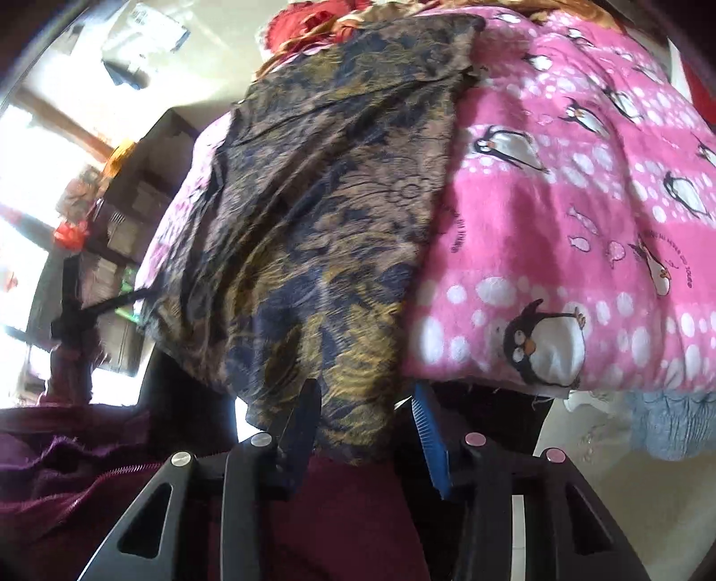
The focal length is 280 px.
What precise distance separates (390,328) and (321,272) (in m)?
0.07

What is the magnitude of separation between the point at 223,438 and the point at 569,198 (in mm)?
433

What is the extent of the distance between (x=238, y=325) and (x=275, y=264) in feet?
0.19

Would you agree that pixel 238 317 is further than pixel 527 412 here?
Yes

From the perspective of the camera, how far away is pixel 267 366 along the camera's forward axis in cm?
17.0

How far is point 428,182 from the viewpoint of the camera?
0.16 meters

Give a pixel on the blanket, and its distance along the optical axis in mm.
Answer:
(582, 201), 120 mm

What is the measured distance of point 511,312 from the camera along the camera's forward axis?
0.12m

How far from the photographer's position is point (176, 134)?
4.120 feet

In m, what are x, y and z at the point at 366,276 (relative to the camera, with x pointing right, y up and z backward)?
(0.003, 0.023, -0.153)

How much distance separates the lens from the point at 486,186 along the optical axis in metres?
0.14

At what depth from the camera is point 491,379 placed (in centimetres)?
11.6

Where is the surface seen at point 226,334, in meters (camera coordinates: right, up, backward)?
(-0.117, -0.015, -0.221)

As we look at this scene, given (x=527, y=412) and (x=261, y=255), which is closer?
(x=527, y=412)

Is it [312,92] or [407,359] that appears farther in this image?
[312,92]

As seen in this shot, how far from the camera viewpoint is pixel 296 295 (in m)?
0.18

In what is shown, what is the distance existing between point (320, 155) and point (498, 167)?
0.539 feet

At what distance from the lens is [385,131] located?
202 mm
